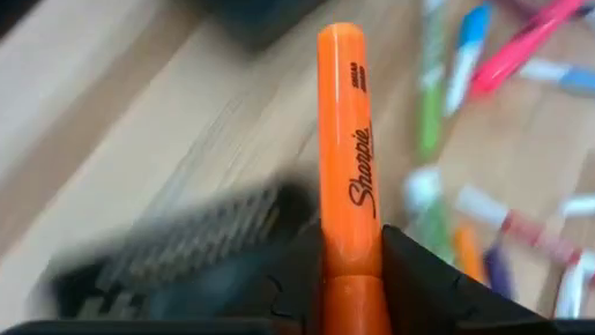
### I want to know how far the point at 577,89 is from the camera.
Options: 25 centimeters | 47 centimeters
25 centimeters

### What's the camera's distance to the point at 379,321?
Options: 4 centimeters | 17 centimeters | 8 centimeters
8 centimeters

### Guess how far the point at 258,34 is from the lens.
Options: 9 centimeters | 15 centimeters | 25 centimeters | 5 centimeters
25 centimeters

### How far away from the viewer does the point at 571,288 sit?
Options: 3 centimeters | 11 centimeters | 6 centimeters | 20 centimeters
20 centimeters

